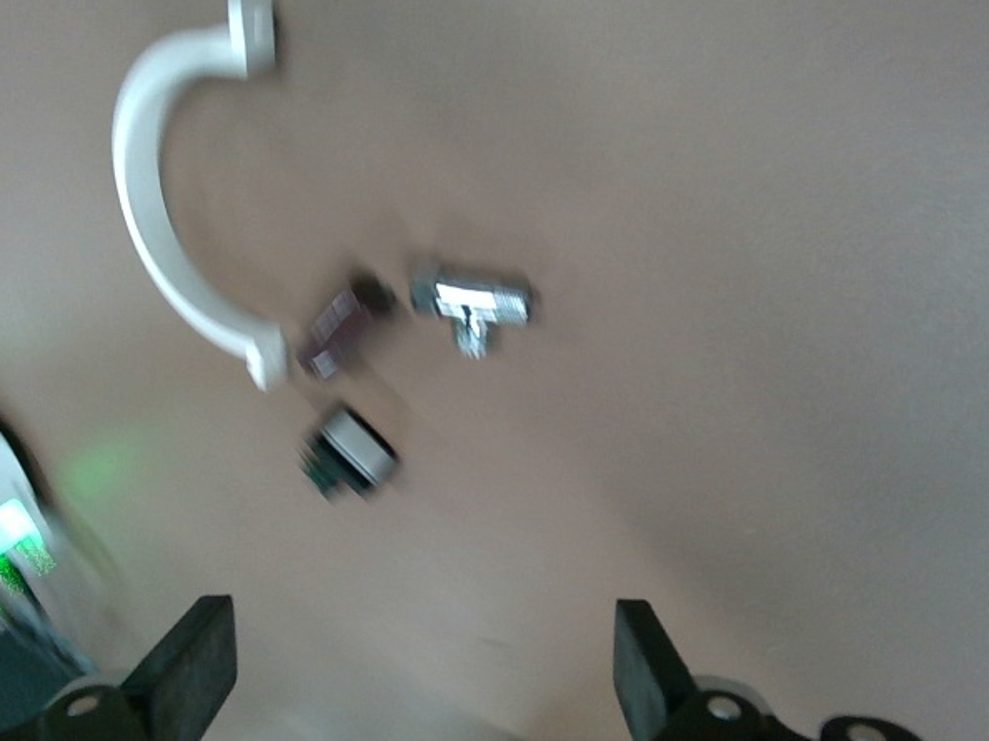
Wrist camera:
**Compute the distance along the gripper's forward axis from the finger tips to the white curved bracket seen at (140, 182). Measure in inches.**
8.0

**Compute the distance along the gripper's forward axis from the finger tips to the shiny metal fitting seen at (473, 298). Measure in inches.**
6.3

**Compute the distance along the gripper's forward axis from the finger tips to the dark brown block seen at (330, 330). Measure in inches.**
7.4

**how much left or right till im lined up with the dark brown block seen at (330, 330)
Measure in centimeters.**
left: 6.2

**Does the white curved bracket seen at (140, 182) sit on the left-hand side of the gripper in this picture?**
yes

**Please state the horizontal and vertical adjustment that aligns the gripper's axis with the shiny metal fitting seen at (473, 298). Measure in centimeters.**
right: 1.4, then up: 9.3

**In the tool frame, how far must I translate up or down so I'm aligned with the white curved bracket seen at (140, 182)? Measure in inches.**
up: 6.3

